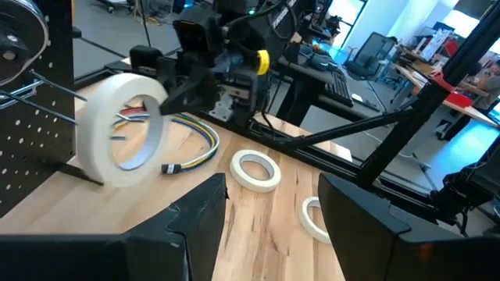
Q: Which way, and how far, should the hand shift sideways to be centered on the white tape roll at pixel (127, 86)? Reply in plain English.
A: The left/right gap between the gripper fingers and the white tape roll at pixel (127, 86) measures 12.7 cm to the left.
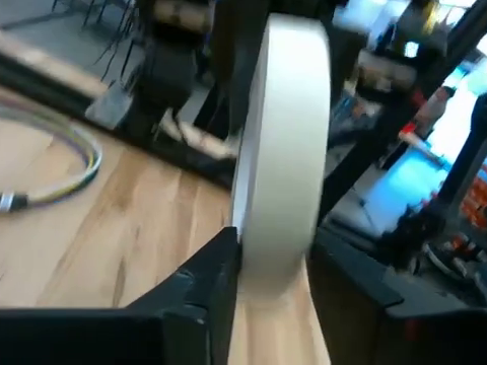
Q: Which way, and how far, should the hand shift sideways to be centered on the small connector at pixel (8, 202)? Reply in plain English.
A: The left/right gap between the gripper fingers and the small connector at pixel (8, 202) measures 26.1 cm to the left.
